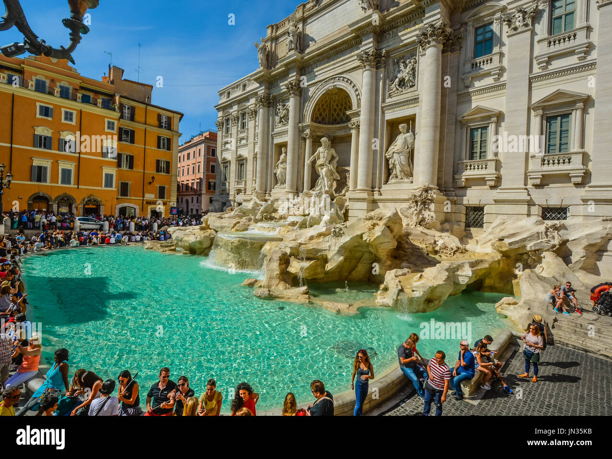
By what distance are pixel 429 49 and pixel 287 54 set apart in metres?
11.7

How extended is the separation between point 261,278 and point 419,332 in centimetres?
619

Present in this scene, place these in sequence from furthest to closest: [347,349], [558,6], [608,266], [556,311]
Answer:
[558,6] → [608,266] → [556,311] → [347,349]

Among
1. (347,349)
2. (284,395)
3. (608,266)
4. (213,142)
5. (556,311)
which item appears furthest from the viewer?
(213,142)

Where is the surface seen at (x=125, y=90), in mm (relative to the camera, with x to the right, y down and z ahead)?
(-18359, -14100, 30681)

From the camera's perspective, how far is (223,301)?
8.92 metres

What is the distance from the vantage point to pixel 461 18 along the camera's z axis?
15015 mm

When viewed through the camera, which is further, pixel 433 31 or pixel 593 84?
pixel 433 31

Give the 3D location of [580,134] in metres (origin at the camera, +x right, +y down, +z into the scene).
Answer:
(10.56, -3.68, 11.73)

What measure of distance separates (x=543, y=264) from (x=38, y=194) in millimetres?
32397

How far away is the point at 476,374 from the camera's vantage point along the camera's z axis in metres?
4.92

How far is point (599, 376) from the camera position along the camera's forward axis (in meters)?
5.55

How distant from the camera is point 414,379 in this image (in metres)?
4.76

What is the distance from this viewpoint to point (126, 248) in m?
18.8

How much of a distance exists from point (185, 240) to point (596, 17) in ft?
67.9

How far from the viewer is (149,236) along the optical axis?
901 inches

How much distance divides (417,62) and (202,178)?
32927mm

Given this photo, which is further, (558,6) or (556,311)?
(558,6)

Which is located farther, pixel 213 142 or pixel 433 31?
pixel 213 142

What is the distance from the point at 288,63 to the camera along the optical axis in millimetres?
22256

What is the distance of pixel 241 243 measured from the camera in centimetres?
1319

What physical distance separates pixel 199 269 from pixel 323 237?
5.61 metres

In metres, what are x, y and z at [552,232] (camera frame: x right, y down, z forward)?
(8.92, 0.12, 11.02)
